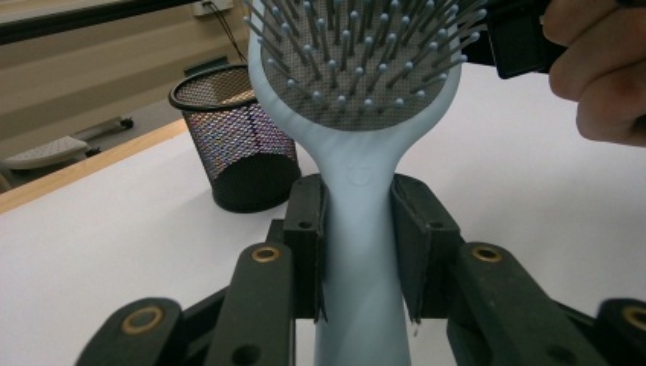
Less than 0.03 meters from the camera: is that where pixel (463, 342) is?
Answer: No.
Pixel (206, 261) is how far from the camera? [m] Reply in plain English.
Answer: Pixel (206, 261) is at a depth of 0.240 meters.
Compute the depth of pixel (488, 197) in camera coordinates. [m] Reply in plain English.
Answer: The distance between the camera and pixel (488, 197) comes out to 0.260 meters.
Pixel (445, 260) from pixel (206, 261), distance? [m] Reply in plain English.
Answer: The Euclidean distance from pixel (445, 260) to pixel (206, 261) measures 0.204 meters.
